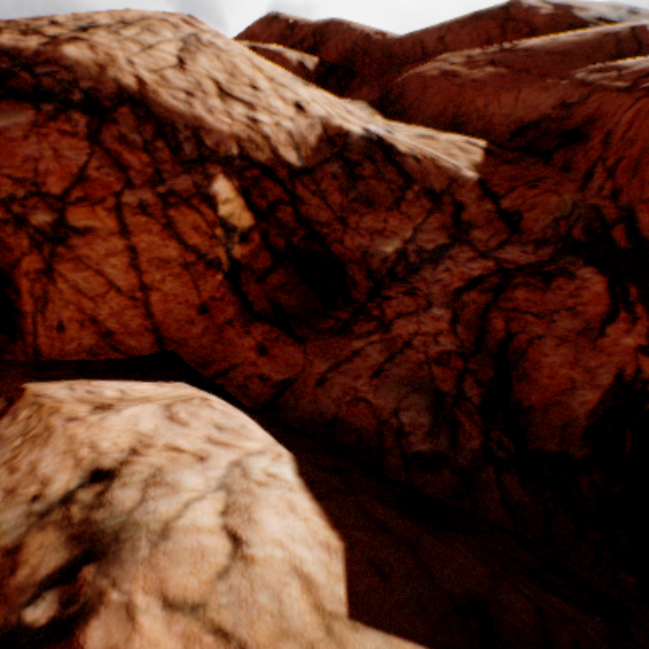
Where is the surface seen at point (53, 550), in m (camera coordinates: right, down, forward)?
(-2.30, 1.92, 4.22)

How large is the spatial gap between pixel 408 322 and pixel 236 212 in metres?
3.34

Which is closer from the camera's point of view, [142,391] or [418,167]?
[142,391]

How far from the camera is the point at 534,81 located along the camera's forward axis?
13149mm

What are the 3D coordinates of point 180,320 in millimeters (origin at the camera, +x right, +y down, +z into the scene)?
(-2354, -58, 8277)

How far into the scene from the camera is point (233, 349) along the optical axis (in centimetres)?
849

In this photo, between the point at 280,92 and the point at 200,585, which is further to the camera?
the point at 280,92

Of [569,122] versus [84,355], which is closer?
[84,355]

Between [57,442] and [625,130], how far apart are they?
10.2 meters

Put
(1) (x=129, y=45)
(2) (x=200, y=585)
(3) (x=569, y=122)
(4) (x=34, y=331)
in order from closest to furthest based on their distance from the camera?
1. (2) (x=200, y=585)
2. (4) (x=34, y=331)
3. (1) (x=129, y=45)
4. (3) (x=569, y=122)

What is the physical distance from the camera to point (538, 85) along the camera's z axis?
12.4 m

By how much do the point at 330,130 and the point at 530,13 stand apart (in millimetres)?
12736

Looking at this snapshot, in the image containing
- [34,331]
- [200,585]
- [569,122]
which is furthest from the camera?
[569,122]

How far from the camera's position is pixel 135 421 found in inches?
229

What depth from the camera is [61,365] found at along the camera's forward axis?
26.3 ft

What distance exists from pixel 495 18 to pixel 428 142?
11.2 meters

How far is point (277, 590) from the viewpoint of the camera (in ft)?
13.6

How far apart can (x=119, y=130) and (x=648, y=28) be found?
13057 millimetres

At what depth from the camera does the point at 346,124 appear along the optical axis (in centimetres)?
961

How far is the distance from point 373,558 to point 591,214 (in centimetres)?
713

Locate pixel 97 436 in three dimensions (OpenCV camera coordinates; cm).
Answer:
(-249, 122, 549)

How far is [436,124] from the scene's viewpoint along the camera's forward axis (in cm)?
1414

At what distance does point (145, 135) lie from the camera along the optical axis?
8.15 meters
